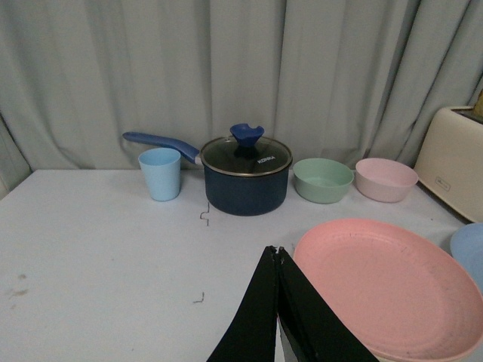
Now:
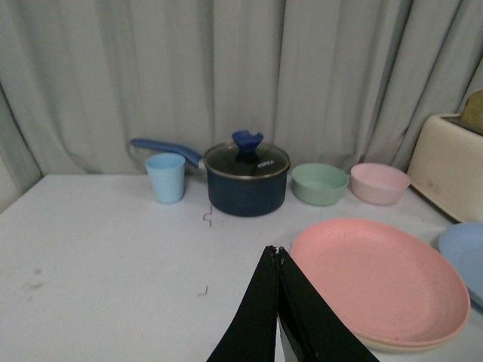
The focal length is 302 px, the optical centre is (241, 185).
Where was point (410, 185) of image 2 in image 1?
[418, 182]
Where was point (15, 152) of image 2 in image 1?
[0, 147]
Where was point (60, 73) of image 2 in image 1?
[46, 62]
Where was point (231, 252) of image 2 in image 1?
[229, 254]
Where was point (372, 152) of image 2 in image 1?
[378, 146]
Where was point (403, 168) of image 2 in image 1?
[410, 163]
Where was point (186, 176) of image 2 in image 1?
[183, 171]
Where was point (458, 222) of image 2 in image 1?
[470, 221]
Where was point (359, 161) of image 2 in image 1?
[364, 155]
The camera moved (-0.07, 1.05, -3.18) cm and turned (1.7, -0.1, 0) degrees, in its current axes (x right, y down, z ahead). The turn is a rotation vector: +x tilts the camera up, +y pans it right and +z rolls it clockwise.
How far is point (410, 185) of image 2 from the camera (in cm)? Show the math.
Same point in image 1: (418, 182)
Lens distortion: small
Without the rotation = (418, 182) rotated by (-1.7, 0.1, 0) degrees = (419, 191)
Disparity in x = 419 − 410 = 9 px, too small to triangulate
Depth by eye ≈ 69.1 cm
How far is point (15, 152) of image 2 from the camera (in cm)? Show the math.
Same point in image 1: (0, 147)
Lens distortion: small
Without the rotation = (0, 147) rotated by (-1.7, 0.1, 0) degrees = (2, 156)
Disparity in x = 2 − 15 = -13 px
Pixels from centre = 2 − 241 = -239 px
Depth = (focal length × move right − pixels from centre × move ahead) / disparity = (302 × (-0.07) − (-239) × (-3.18)) / (-13) = (-21.14 − 760.02) / (-13) = -781.16 / (-13) = 60.1 cm
